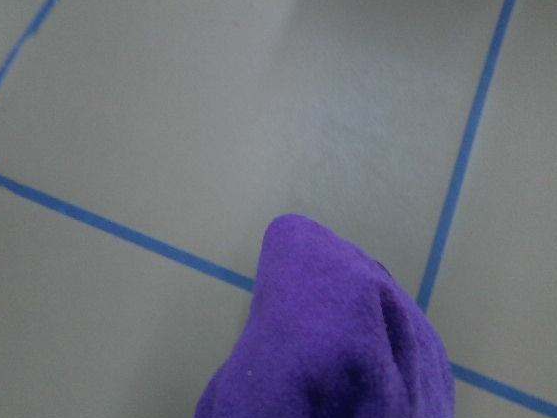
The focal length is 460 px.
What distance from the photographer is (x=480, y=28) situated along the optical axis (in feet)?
1.440

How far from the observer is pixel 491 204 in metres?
0.387

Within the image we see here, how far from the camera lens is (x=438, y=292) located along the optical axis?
0.364 m

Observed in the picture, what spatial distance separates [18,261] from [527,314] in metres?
0.396

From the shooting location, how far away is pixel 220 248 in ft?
1.200

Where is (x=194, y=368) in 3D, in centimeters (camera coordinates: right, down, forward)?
(-6.2, 11.7, 33.9)

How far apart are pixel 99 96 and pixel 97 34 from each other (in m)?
0.065

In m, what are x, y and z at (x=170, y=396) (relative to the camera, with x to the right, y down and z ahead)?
(-0.078, 0.135, 0.333)

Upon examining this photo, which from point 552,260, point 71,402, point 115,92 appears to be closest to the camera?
point 71,402

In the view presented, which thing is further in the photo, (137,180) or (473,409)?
(137,180)

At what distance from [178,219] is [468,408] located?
0.850 ft

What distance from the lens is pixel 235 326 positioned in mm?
349

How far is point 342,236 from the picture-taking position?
374 mm

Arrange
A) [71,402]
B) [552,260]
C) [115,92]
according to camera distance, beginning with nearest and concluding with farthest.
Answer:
[71,402], [552,260], [115,92]

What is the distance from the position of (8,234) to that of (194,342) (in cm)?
17.2

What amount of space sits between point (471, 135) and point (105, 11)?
35.1cm

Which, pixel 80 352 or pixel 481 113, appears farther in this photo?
pixel 481 113

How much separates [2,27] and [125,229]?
232 millimetres

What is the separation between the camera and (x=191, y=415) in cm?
33.0

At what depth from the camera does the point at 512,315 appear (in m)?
0.361

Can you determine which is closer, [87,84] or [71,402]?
[71,402]

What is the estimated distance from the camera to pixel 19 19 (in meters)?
0.420

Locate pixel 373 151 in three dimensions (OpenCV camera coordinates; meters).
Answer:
(0.081, -0.049, 0.397)
